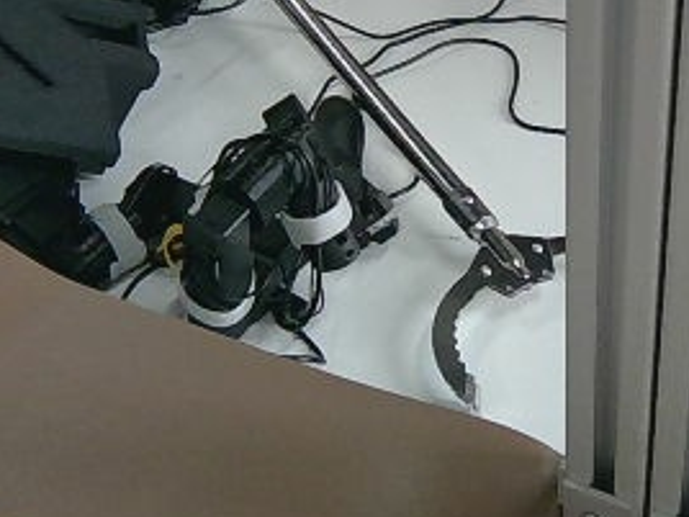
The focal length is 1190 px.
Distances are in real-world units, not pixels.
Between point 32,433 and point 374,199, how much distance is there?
0.861 ft

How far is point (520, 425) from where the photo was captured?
600 millimetres

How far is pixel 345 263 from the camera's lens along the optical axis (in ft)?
2.144

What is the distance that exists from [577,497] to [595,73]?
172 millimetres

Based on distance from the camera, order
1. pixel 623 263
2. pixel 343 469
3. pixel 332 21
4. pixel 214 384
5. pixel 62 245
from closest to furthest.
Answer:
pixel 623 263 < pixel 343 469 < pixel 214 384 < pixel 62 245 < pixel 332 21

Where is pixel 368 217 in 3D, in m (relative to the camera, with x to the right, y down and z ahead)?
(0.014, -0.024, 0.693)

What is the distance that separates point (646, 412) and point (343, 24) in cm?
62.3

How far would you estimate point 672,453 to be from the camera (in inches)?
14.92

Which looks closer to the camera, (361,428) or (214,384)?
(361,428)

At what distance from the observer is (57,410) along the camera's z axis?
512 mm

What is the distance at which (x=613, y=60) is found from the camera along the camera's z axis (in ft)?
0.998

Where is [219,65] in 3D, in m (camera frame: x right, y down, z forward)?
(-0.093, -0.147, 0.922)

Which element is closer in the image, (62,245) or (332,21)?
(62,245)

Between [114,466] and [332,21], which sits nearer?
[114,466]

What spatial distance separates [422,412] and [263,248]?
0.205 m

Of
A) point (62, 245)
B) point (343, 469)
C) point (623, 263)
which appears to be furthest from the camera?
point (62, 245)

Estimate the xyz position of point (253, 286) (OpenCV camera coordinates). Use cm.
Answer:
(-4.7, 1.5, 64.4)

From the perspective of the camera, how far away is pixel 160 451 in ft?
1.598

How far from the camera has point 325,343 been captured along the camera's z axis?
2.196 feet

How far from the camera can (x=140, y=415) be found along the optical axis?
50.3 centimetres

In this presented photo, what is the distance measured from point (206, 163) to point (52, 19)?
0.467ft

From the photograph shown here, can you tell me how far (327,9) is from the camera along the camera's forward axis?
977 millimetres

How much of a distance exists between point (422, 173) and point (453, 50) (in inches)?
8.00
